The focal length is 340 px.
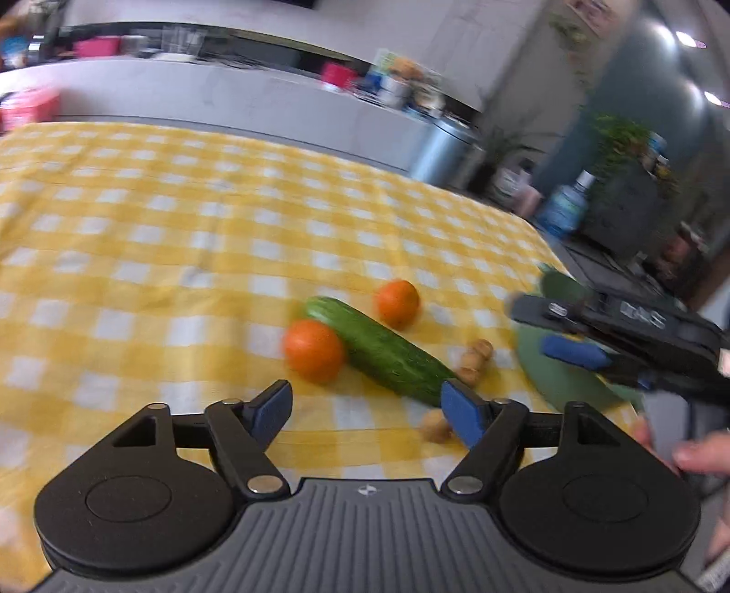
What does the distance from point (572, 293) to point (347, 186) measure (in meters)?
0.353

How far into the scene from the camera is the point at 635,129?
179.3cm

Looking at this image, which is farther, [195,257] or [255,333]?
[195,257]

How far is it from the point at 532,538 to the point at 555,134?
2715mm

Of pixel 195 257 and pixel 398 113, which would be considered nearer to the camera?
pixel 195 257

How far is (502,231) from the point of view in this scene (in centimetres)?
62.2

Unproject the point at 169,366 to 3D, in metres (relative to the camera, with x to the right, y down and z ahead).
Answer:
(-0.133, 0.042, 0.199)

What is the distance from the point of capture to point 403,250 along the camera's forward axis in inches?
16.33

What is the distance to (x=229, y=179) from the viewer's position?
376mm

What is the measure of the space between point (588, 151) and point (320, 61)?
209.2 centimetres

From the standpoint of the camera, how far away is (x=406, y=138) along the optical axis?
1645mm

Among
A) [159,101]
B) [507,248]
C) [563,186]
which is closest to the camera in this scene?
[507,248]

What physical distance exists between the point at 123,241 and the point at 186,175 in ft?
0.468

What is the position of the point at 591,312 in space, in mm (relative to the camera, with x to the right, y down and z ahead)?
(108, 4, 139)

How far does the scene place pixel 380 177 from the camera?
1.803 ft

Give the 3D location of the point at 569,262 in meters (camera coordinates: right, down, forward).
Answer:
(1.397, -0.290, 2.051)

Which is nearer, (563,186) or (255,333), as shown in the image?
(255,333)

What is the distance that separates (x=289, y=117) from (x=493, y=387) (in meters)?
1.575

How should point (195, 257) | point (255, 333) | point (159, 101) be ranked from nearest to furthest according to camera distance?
point (255, 333)
point (195, 257)
point (159, 101)

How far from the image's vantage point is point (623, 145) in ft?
6.201

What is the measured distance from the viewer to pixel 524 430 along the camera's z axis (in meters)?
0.087

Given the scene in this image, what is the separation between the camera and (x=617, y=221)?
239.2cm

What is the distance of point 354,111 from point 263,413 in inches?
67.00
